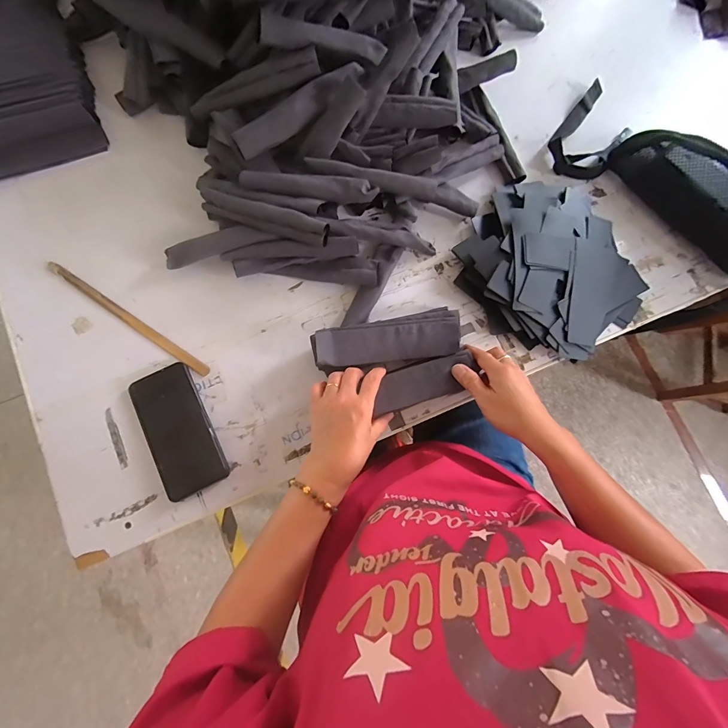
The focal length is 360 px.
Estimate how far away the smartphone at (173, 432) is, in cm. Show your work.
Opposite edges: (153, 373), (201, 490)
Real span across the view ~ 16.1 cm
Span in pixels = sqrt((201 - 153)**2 + (490 - 373)**2) = 126 px
Depth = focal length * real span / span in pixels = 360 * 16.1 / 126 = 46.0 cm
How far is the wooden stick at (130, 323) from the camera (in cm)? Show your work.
Opposite edges: (47, 263), (208, 373)
Real span across the view ~ 26.6 cm
Span in pixels = sqrt((208 - 47)**2 + (373 - 263)**2) = 195 px
Depth = focal length * real span / span in pixels = 360 * 26.6 / 195 = 49.1 cm
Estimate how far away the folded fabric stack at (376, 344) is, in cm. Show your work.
Opposite edges: (314, 358), (461, 331)
Real span across the view ~ 19.7 cm
Span in pixels = sqrt((461 - 314)**2 + (358 - 331)**2) = 149 px
Depth = focal length * real span / span in pixels = 360 * 19.7 / 149 = 47.6 cm
